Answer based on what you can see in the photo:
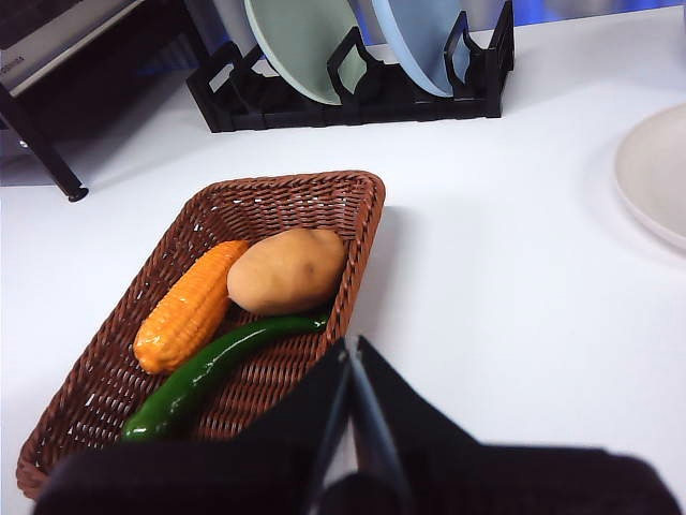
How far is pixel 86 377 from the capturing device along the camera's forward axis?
345 mm

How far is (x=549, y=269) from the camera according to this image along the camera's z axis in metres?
0.38

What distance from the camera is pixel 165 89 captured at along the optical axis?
863mm

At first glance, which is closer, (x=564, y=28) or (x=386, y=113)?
(x=386, y=113)

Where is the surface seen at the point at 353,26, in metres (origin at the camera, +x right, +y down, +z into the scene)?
(0.002, -0.308, 0.651)

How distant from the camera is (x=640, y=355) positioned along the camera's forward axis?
12.30 inches

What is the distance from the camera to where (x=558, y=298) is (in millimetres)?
357

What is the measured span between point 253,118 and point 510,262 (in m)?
0.42

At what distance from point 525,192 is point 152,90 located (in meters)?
0.72

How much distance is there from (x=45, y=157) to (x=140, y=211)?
14.8 cm

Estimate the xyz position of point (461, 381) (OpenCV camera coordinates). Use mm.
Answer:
(75, 86, 333)

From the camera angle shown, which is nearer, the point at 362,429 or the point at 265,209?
the point at 362,429

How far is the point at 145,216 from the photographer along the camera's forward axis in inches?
23.08

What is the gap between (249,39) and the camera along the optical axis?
82.0 cm

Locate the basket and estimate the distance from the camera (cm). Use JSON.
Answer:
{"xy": [363, 230], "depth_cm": 36.9}

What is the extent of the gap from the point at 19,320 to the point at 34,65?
1.049 feet

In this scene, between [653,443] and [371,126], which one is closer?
[653,443]

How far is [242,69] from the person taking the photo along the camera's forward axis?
657 millimetres
